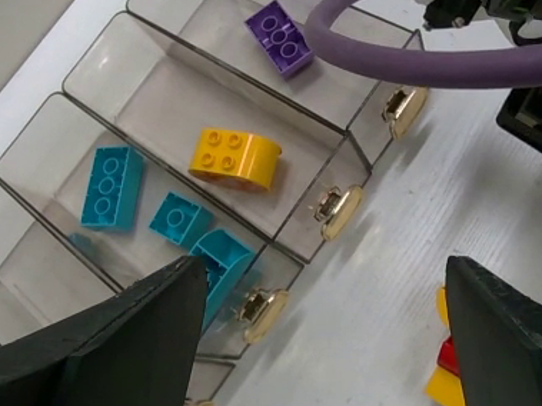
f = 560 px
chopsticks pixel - No chopsticks visible
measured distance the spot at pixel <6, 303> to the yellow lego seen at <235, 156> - 226 millimetres
